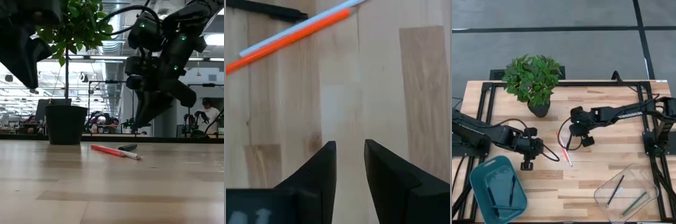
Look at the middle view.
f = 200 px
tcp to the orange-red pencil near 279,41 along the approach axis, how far 0.135 m in the pointing direction.
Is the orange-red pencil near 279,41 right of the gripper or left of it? Left.
